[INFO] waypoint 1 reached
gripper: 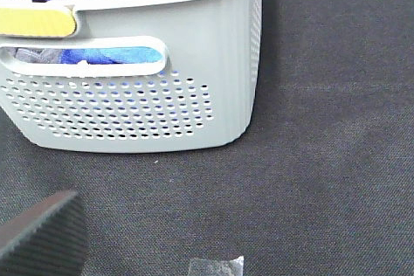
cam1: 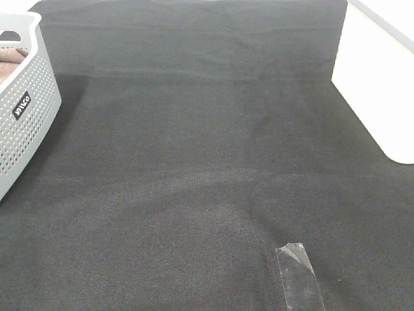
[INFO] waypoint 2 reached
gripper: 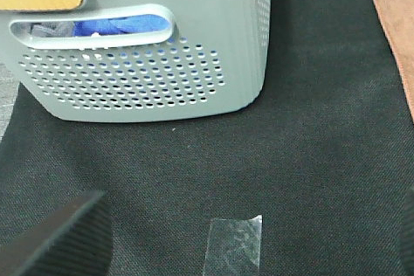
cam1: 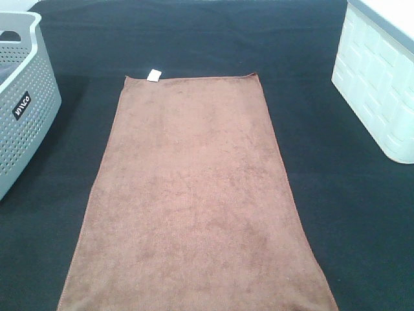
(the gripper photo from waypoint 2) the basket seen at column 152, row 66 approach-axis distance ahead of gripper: 24.6 cm
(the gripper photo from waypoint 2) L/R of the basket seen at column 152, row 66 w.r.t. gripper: left
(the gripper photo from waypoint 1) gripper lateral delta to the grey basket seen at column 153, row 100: left by 8.1 cm
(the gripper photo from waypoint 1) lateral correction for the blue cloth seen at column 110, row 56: left
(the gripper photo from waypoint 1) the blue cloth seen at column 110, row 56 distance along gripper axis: 30.6 cm
